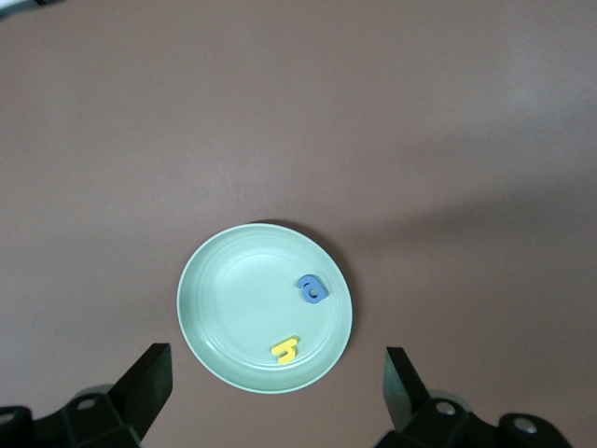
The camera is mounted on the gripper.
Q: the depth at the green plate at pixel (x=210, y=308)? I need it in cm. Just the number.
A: 43.2
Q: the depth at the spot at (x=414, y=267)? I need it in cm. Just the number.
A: 39.8
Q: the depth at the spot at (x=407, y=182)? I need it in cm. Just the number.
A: 38.5
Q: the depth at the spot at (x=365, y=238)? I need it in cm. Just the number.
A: 40.0
